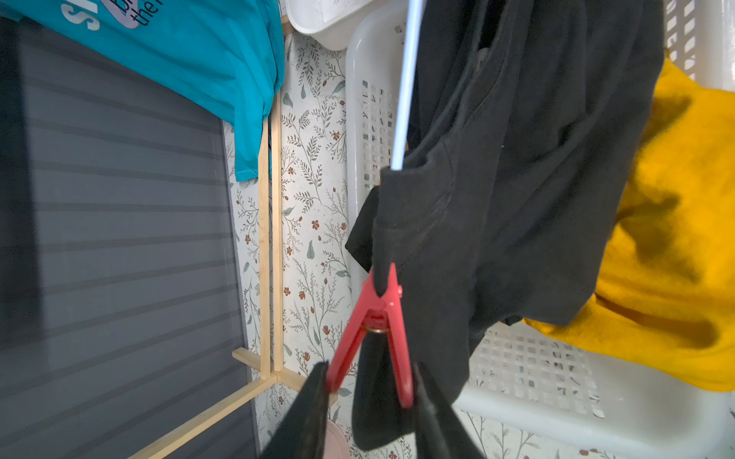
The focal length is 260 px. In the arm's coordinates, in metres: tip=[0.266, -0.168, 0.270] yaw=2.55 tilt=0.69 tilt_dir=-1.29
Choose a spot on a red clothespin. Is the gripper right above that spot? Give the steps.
Red clothespin: pixel (377, 318)
Spot straight below the gripper: (413, 331)
Gap right in the image ≈ 0.003 m
Gap up in the image ≈ 0.020 m
Image right, in the arm's axes = (cos(yaw), sin(yaw)) = (cos(2.55), sin(2.55)) = (-0.830, 0.558)
Image up, in the arm's axes = (-sin(yaw), cos(yaw)) = (-0.558, -0.830)
Move = gap right * image right + gap up * image up = 0.003 * (-0.830, 0.558) + 0.020 * (-0.558, -0.830) = (-0.014, -0.015) m
Target = tip + move = (0.266, -0.168) + (-0.014, -0.015) = (0.252, -0.183) m
Length of the move = sqrt((-0.014)^2 + (-0.015)^2) = 0.021 m
Lined up (within 0.02 m)? 0.021 >= 0.02, so no
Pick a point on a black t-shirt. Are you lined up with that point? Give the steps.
Black t-shirt: pixel (517, 179)
Spot straight below the gripper: (413, 331)
Gap right in the image ≈ 0.041 m
Gap up in the image ≈ 0.078 m
Image right, in the arm's axes = (cos(yaw), sin(yaw)) = (cos(2.55), sin(2.55)) = (-0.830, 0.558)
Image up, in the arm's axes = (-sin(yaw), cos(yaw)) = (-0.558, -0.830)
Move = gap right * image right + gap up * image up = 0.041 * (-0.830, 0.558) + 0.078 * (-0.558, -0.830) = (-0.078, -0.042) m
Target = tip + move = (0.266, -0.168) + (-0.078, -0.042) = (0.188, -0.210) m
Length of the move = sqrt((-0.078)^2 + (-0.042)^2) = 0.089 m
Lined up (within 0.02 m)? 0.089 >= 0.02, so no
